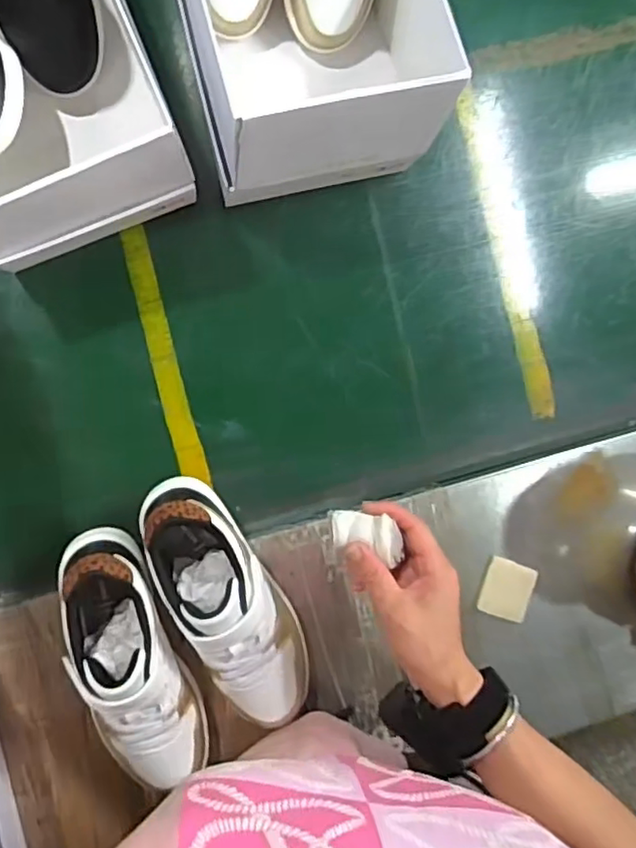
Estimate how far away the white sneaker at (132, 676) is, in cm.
50.2
